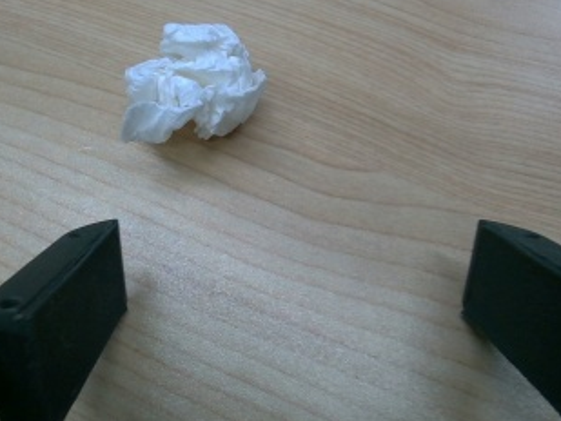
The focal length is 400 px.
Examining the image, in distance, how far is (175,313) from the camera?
99 mm

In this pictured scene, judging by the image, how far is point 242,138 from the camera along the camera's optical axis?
123mm

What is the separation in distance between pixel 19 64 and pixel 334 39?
0.113 m

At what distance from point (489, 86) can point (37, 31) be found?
163 mm

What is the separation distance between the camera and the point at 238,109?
108mm

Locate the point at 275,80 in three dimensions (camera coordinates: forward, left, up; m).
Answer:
(0.134, 0.002, 0.044)

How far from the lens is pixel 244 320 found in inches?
3.89

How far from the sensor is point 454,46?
14.5 cm

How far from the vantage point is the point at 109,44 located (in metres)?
0.140

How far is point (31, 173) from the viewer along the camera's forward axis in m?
0.115

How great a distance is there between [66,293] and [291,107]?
91mm

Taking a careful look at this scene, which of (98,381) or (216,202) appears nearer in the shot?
(98,381)

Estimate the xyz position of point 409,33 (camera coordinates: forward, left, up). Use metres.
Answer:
(0.147, -0.047, 0.065)

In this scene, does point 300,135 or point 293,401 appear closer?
point 293,401

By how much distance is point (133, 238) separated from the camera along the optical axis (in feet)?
0.351

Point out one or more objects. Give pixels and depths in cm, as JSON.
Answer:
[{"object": "crumpled white paper ball", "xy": [191, 80], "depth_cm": 10.3}]

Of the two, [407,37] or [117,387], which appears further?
[407,37]

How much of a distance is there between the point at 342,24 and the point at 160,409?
139 millimetres
